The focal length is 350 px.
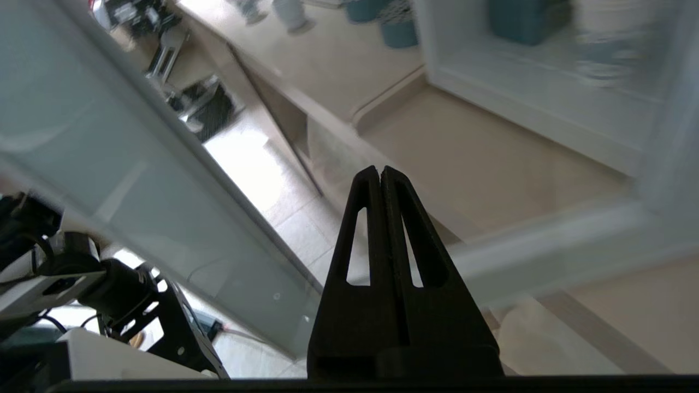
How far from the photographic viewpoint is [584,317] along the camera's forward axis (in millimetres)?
327

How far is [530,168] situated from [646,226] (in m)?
0.13

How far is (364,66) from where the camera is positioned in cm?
72.8

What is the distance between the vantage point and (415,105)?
1.888 ft

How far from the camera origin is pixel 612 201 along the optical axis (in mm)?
353

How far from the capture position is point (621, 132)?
1.131 ft

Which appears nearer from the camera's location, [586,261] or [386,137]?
[586,261]

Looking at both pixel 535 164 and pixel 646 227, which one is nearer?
pixel 646 227

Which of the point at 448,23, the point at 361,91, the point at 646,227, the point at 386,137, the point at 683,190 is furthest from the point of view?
the point at 361,91

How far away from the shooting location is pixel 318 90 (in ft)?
2.39

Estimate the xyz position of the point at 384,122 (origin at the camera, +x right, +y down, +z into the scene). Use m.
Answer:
(0.053, -0.116, 0.571)

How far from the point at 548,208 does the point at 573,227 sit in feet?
0.11

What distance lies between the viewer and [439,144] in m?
0.50

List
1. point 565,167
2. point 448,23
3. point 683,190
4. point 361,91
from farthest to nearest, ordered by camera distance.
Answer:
point 361,91 > point 448,23 > point 565,167 > point 683,190

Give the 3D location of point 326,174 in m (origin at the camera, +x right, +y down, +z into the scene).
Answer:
(-0.091, -0.074, 1.307)

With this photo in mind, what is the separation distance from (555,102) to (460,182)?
0.14m

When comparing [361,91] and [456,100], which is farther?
[361,91]

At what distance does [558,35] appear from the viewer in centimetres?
45.4

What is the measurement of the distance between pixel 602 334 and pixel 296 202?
1.65 m

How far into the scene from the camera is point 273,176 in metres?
2.10

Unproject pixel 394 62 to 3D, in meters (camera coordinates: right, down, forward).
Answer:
(0.085, -0.259, 0.694)

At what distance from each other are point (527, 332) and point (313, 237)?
3.746 feet

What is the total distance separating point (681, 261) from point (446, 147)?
0.27 metres
